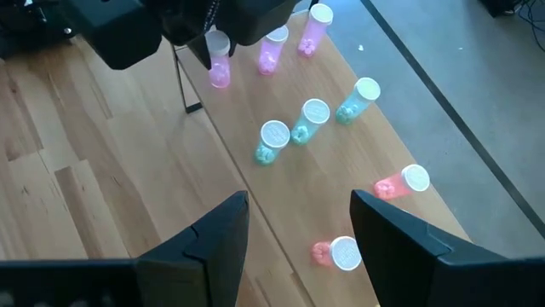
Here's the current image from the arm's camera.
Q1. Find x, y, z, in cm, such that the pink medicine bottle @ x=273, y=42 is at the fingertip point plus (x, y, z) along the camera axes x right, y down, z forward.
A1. (-1.5, -13.3, 17.5)

